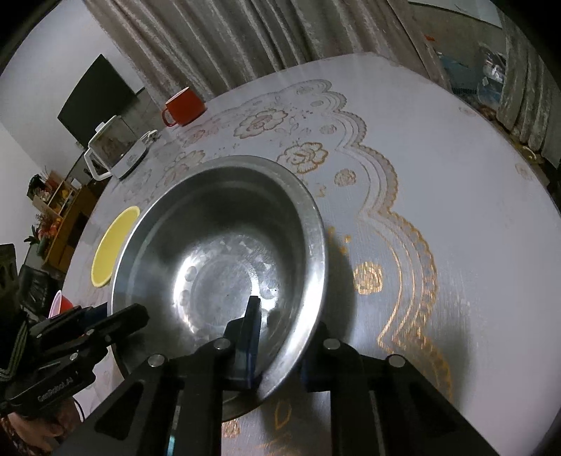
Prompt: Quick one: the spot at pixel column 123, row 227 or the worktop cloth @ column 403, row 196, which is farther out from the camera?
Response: It's the spot at pixel column 123, row 227.

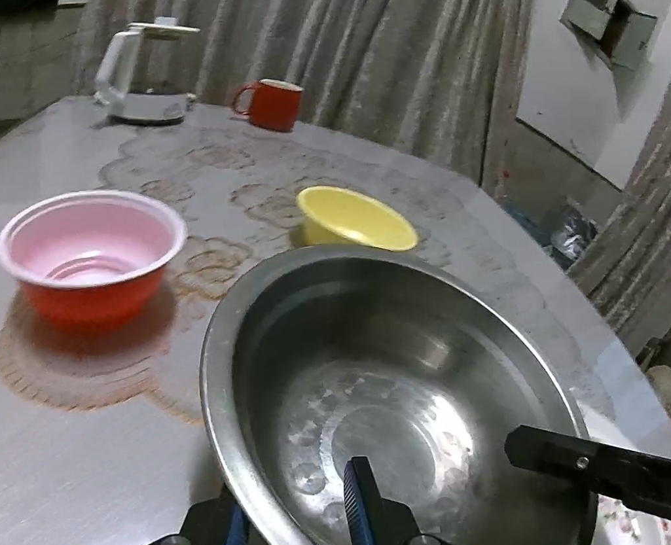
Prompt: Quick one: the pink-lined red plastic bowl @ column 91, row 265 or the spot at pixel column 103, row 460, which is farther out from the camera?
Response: It's the pink-lined red plastic bowl @ column 91, row 265.

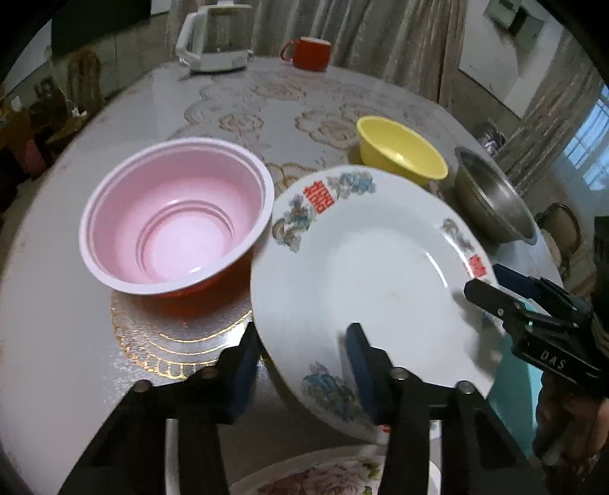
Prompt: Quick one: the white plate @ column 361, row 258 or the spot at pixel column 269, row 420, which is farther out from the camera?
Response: It's the white plate @ column 361, row 258.

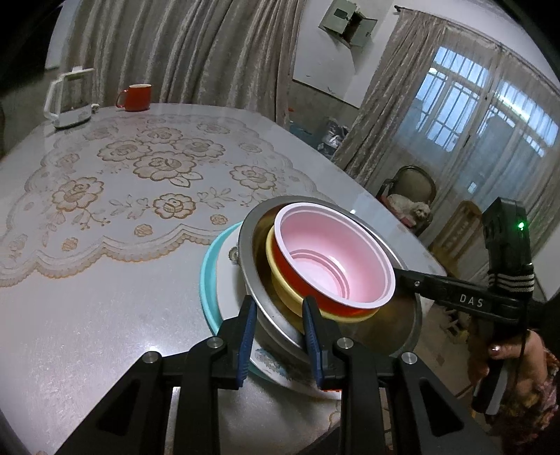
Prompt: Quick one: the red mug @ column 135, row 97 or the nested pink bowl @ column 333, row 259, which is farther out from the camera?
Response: It's the red mug.

